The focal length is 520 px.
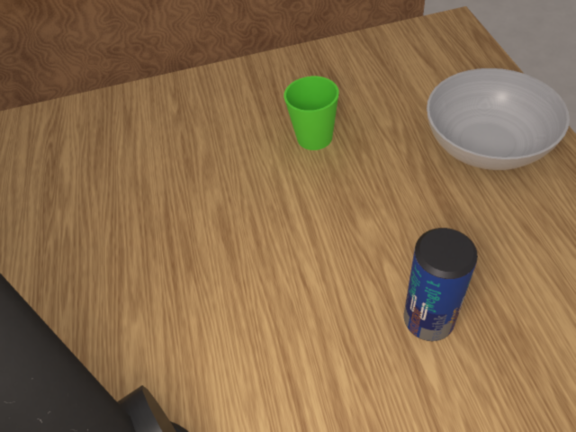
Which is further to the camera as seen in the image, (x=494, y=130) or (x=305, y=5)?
(x=305, y=5)

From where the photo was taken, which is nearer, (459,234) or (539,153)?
(459,234)

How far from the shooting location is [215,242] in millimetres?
645

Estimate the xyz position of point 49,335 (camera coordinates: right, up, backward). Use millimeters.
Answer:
(-136, -68, -296)

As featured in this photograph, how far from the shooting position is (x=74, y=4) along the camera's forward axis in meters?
0.930

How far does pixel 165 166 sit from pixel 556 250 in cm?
51.1

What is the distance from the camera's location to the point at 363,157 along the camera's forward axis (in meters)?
0.709

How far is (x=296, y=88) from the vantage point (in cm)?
70.3

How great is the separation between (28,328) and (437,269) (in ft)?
1.019

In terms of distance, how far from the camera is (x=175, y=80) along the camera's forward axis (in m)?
0.854

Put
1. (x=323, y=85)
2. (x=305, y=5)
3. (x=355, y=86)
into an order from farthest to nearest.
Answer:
(x=305, y=5) > (x=355, y=86) > (x=323, y=85)

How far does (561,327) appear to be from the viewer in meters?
0.536

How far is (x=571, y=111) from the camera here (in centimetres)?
171.8

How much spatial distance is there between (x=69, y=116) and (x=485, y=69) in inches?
24.65

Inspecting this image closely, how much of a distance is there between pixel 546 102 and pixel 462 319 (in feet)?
1.065

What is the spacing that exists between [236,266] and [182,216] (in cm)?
11.2

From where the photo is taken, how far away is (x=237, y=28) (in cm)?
104.0

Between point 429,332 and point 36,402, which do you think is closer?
point 36,402

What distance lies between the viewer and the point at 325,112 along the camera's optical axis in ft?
2.182

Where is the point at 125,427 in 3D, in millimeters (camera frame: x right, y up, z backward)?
(-112, -146, -361)

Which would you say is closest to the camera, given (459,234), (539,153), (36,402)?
(36,402)

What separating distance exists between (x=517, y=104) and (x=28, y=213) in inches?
26.78

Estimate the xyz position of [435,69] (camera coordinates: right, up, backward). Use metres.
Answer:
(0.228, 0.227, -0.806)
